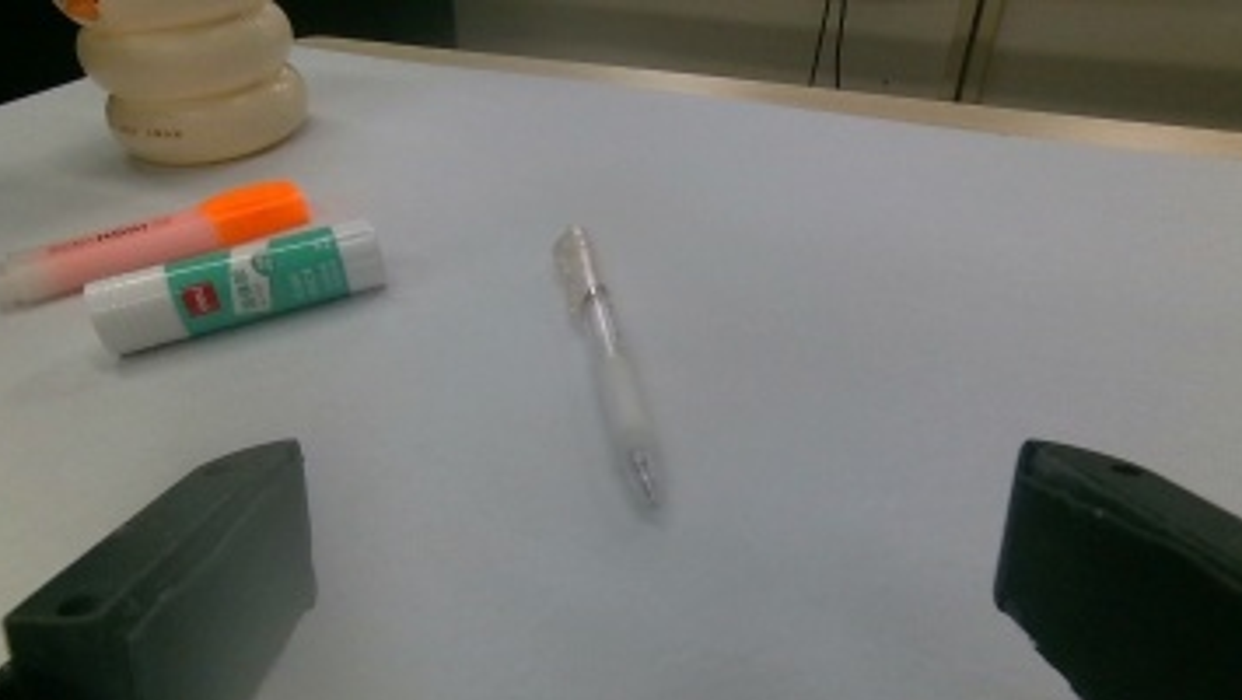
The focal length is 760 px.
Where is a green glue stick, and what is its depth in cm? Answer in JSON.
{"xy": [222, 288], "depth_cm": 25.5}
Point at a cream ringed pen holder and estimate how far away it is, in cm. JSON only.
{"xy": [183, 57], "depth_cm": 35.5}
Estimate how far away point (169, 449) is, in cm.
22.0
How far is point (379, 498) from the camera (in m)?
0.200
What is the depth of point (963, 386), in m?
0.219
